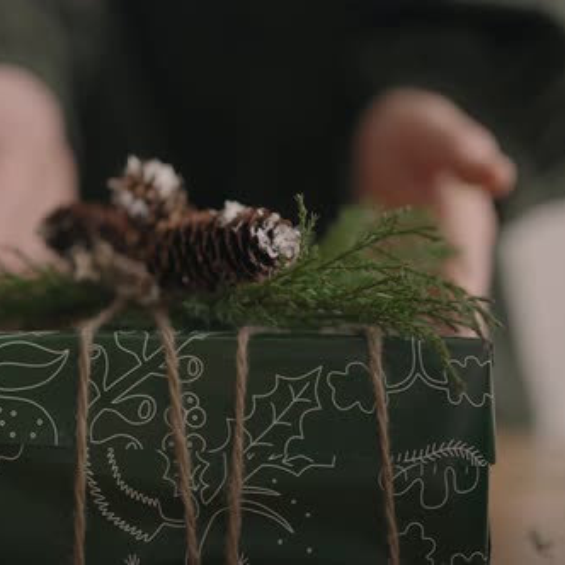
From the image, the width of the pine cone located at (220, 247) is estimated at 3 cm.
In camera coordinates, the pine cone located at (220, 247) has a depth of 48 cm.
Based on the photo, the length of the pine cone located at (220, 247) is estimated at 6 cm.
